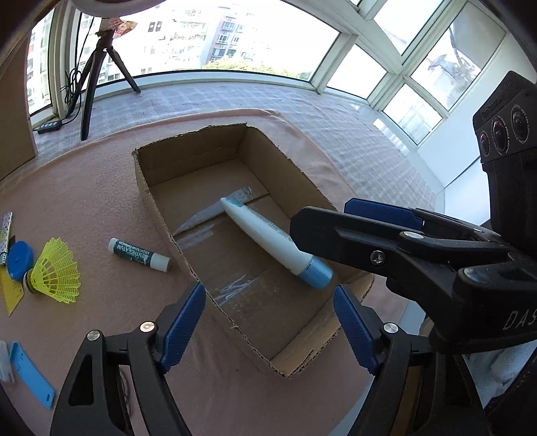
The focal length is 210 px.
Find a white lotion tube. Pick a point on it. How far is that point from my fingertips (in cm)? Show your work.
Where the fingertips would meet: pixel (269, 282), depth ≈ 13.1 cm
White lotion tube: pixel (273, 239), depth ≈ 20.9 cm
Ahead = object depth − fingertip depth = 20.9 − 13.1 = 7.8 cm
Right of the fingertips ≈ 0.4 cm
Down from the fingertips ≈ -2.4 cm
Distance = √(ahead² + right² + down²) = √(7.8² + 0.4² + (-2.4)²) = 8.2 cm
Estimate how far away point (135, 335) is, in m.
0.061
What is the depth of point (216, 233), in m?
0.230
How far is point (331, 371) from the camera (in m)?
0.196
